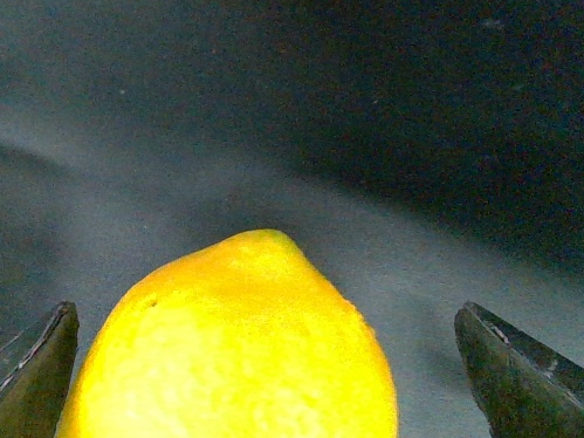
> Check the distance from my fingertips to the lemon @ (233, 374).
Roughly 2.9 centimeters.
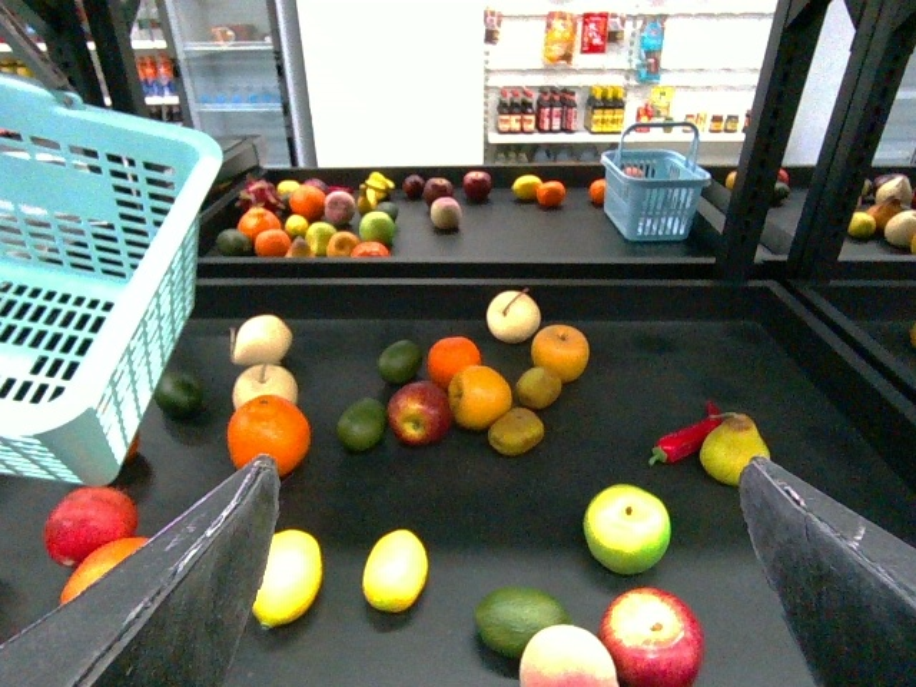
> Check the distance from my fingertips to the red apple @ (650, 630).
Roughly 43.0 centimeters.
